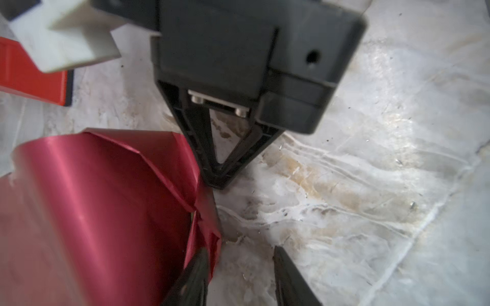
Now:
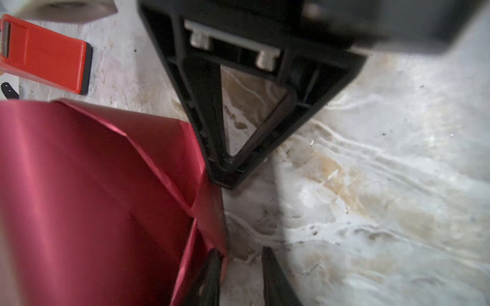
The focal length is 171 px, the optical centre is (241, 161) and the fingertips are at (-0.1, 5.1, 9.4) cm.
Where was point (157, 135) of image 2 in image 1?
[160, 149]
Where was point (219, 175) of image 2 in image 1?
[212, 179]
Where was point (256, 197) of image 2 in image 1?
[241, 191]
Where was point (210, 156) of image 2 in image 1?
[204, 166]
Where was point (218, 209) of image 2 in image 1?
[212, 204]
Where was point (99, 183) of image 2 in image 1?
[121, 192]
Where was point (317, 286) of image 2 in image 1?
[289, 253]
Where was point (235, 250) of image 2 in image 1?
[227, 234]
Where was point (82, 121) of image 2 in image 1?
[106, 145]
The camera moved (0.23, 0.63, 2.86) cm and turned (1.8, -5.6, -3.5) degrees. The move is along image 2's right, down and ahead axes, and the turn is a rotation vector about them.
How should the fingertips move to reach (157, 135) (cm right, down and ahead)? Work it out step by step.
In image 1: (160, 149)
Lens distortion: small
Corrected for the turn = (160, 149) rotated by (-1.8, 5.6, 3.5) degrees = (180, 151)
Shift in x = 180 - 157 = 23 px
Pixels from centre = 180 - 241 = -61 px
Depth = (focal length · move right - pixels from centre · move ahead) / shift = (171 · 0.23 - (-61) · 2.86) / 23 = (39.33 - (-174.46)) / 23 = 213.79 / 23 = 9.3 cm
Right of the camera = (x - centre x) · depth / focal length = (157 - 241) · 9.3 / 171 = -4.6 cm
Down from the camera = (y - centre y) · depth / focal length = (135 - 161) · 9.3 / 171 = -1.4 cm
From the fingertips = (right, down, depth) - fingertips = (-4.6, -1.4, 9.3) - (-0.1, 5.1, 9.4) = (-4.5, -6.5, -0.1) cm
Between the fingers? no
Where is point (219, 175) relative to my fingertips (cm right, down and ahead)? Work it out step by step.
In image 1: (212, 179)
Lens distortion: small
Corrected for the turn = (212, 179) rotated by (-1.8, 5.6, 3.5) degrees = (228, 183)
Shift in x = 228 - 219 = 9 px, too small to triangulate
Depth by eye ≈ 9.5 cm
Right of the camera = (x - centre x) · depth / focal length = (219 - 241) · 9.5 / 171 = -1.2 cm
Down from the camera = (y - centre y) · depth / focal length = (175 - 161) · 9.5 / 171 = 0.8 cm
From the fingertips = (right, down, depth) - fingertips = (-1.2, 0.8, 9.5) - (-0.1, 5.1, 9.4) = (-1.1, -4.3, 0.1) cm
Between the fingers? no
